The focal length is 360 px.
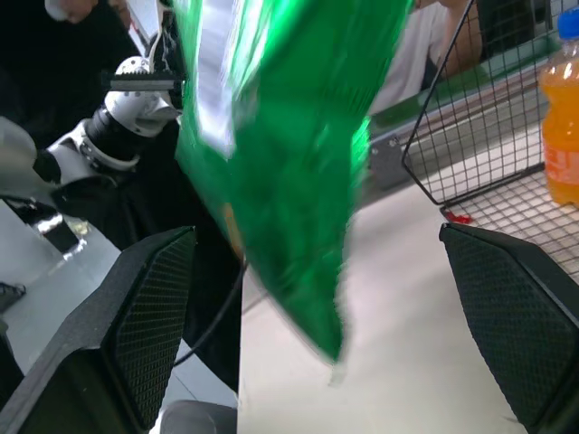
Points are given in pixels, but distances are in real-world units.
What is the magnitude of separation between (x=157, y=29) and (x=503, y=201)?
0.344 m

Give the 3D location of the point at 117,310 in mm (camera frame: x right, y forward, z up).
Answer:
(-30, 61, -17)

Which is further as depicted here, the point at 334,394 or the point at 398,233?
the point at 398,233

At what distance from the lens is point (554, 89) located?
10.56 inches

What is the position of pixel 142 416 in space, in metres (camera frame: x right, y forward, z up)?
(-0.027, 0.065, -0.037)

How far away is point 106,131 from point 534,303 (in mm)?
376

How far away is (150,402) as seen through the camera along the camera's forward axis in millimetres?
68

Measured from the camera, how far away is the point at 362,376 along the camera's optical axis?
0.853 ft

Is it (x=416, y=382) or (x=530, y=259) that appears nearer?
(x=530, y=259)

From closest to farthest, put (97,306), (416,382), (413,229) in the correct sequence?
1. (97,306)
2. (416,382)
3. (413,229)

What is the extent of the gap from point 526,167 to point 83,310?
1.415 feet

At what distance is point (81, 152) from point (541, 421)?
1.337 feet

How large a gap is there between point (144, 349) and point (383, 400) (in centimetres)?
22.0

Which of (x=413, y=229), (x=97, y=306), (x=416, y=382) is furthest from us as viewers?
(x=413, y=229)

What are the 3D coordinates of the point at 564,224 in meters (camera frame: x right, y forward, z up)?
(0.233, 0.294, -0.008)

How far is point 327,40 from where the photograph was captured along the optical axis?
78 millimetres

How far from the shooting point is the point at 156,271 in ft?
0.240

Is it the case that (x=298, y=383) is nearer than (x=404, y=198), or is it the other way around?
(x=298, y=383)

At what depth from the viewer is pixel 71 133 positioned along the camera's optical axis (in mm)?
368

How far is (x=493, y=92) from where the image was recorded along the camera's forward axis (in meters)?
0.424

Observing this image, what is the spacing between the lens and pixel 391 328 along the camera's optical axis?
0.282m

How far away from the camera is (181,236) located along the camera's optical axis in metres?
0.090

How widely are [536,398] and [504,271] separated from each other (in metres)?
0.024
